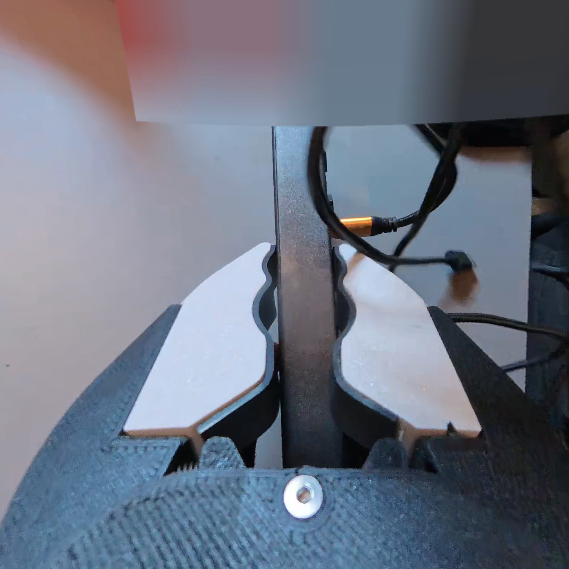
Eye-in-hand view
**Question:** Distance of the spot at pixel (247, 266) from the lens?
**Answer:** 11.2cm.

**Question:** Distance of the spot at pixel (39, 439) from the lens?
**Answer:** 14.8cm.

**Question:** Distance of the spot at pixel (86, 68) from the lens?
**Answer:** 18.5cm.

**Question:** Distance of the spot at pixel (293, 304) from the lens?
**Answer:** 11.4cm.

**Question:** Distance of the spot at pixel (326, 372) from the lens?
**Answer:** 10.7cm.

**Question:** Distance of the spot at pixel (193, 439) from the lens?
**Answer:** 6.5cm.

